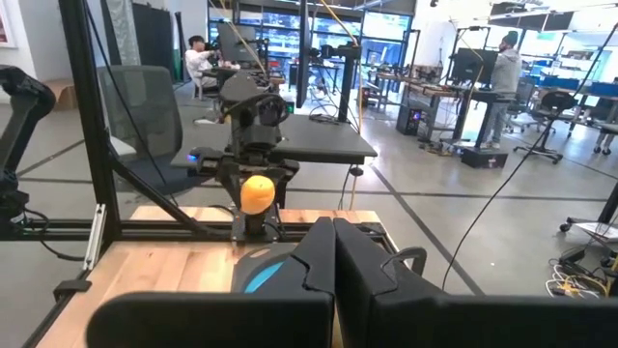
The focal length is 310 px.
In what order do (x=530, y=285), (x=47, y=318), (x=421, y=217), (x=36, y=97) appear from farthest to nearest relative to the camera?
(x=421, y=217)
(x=530, y=285)
(x=36, y=97)
(x=47, y=318)

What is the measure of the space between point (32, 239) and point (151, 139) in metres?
1.373

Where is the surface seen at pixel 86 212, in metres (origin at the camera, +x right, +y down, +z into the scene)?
(-1.632, 0.266, 2.304)

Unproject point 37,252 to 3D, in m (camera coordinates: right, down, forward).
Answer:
(-1.598, 0.454, 1.841)

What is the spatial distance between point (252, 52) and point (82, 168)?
2115mm

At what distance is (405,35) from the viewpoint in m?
5.280

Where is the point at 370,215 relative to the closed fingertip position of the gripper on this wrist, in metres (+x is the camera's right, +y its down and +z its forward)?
(0.202, 0.110, 0.925)

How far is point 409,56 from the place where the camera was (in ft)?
17.709

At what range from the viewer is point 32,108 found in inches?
30.00

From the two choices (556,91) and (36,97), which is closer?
(36,97)

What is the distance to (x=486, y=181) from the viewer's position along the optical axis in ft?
12.618

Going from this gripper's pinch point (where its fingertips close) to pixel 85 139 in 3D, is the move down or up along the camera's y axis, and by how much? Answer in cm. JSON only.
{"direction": "up", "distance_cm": 9.8}

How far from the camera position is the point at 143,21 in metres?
4.967

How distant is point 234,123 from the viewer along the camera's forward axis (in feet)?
1.899

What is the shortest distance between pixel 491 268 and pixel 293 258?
266.0cm

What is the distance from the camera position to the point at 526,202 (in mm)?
3386

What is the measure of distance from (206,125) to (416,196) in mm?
2419

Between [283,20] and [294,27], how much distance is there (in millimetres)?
203

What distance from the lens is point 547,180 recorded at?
4069mm

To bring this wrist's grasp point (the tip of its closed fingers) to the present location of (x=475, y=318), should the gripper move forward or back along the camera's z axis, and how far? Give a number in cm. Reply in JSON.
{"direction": "back", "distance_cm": 7.4}

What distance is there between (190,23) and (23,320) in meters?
5.242

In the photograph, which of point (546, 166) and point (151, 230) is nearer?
point (151, 230)

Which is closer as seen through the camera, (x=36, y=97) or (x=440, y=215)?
(x=36, y=97)

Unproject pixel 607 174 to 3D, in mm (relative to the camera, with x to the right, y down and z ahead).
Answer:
(4379, -27, 4494)

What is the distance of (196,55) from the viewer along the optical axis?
4.052 m

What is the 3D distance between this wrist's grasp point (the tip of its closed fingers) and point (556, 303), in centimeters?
7.5

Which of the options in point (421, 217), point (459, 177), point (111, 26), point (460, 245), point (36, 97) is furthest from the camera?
point (111, 26)
